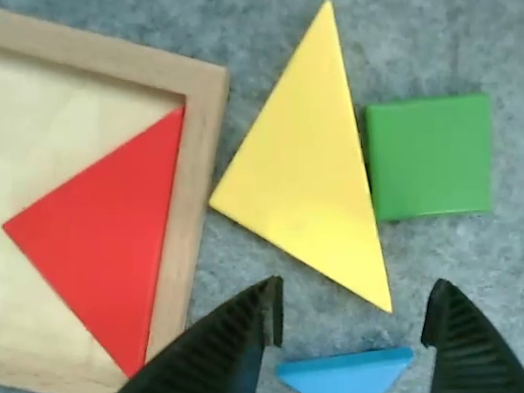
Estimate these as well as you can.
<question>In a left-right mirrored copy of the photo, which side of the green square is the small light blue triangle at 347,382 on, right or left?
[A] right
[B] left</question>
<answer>A</answer>
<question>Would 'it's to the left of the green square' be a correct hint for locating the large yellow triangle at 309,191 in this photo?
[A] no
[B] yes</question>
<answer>B</answer>
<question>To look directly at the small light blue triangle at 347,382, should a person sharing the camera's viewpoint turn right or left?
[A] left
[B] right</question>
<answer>B</answer>
